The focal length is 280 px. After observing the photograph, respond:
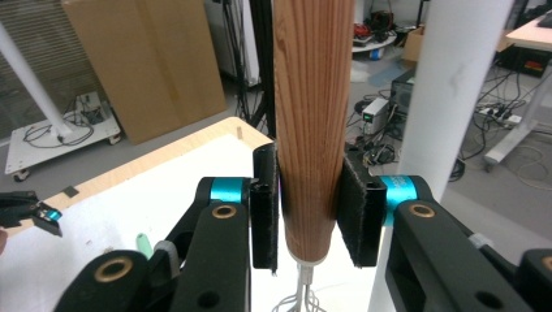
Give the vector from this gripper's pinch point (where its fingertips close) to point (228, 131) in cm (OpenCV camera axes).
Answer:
(-13.9, -7.0, 65.5)

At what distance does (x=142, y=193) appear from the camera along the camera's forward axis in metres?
0.588

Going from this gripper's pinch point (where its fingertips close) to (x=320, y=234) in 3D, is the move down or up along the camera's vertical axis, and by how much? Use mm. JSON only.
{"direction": "down", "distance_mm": 21}

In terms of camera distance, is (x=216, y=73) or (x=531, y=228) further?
(x=216, y=73)

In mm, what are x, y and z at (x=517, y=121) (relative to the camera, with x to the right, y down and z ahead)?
(1416, -199, 1650)

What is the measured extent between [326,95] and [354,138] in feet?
5.725

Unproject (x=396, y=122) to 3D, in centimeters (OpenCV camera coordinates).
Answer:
(69.8, -18.9, 164.4)

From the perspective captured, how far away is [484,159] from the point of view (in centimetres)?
141.0

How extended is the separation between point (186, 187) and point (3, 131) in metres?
2.418

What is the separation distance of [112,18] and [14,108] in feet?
4.075

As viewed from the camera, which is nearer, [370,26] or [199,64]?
[199,64]

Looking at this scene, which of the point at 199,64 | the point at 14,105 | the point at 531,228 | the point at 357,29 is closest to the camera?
the point at 531,228

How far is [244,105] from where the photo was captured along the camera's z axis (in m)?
1.459

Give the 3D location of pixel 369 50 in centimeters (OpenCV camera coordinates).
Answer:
(86.2, -98.2, 262.9)

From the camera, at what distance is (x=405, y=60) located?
250.1cm

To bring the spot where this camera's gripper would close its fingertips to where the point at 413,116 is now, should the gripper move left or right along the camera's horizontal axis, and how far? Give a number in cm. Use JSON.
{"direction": "right", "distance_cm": 3.9}

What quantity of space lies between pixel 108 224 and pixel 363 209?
577 mm

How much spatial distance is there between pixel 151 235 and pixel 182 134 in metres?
1.556

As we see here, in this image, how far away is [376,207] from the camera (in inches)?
2.96

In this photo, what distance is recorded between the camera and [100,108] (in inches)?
81.35

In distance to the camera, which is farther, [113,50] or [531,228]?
[113,50]

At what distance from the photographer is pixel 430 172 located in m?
0.106

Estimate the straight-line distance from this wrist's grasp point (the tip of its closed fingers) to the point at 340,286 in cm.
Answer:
32.2

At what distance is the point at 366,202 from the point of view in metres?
0.075

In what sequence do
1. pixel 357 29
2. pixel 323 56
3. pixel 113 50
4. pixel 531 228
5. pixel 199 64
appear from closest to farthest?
1. pixel 323 56
2. pixel 531 228
3. pixel 113 50
4. pixel 199 64
5. pixel 357 29

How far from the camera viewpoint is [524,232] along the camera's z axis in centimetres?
112.3

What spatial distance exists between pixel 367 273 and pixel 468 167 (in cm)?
135.9
